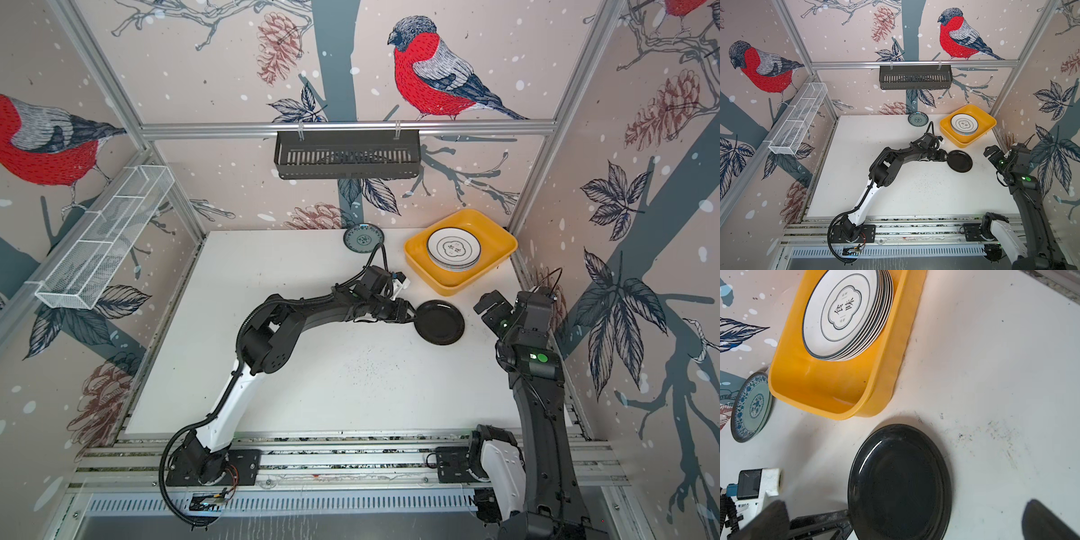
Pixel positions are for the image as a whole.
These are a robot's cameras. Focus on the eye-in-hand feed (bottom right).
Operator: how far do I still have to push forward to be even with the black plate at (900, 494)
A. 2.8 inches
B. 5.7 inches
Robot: B
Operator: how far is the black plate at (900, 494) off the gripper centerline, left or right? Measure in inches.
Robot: left 0.2 inches
